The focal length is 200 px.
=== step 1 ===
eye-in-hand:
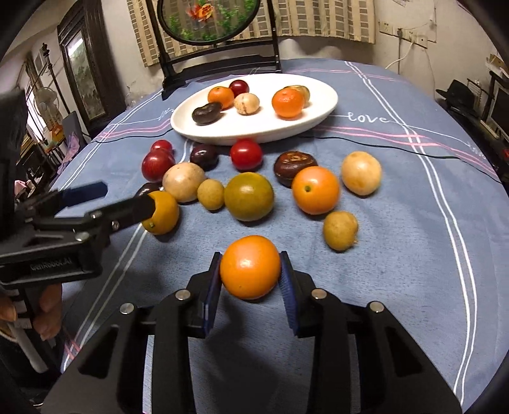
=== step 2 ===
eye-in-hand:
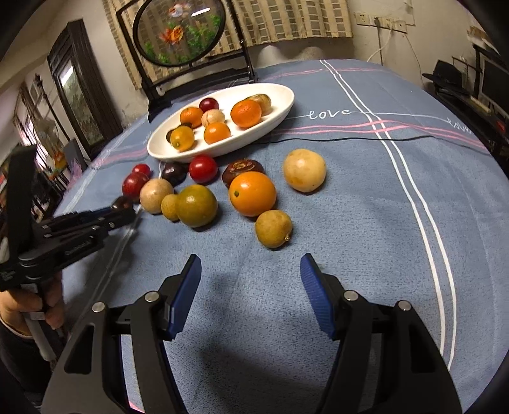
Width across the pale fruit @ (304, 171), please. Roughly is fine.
Approximately 4 cm
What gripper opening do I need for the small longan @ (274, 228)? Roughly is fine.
Approximately 3 cm
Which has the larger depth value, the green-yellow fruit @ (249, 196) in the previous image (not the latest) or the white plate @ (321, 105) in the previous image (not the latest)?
The white plate
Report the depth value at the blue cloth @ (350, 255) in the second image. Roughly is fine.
Approximately 12 cm
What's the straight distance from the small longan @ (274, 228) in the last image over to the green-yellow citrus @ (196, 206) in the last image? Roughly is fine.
Approximately 7 cm
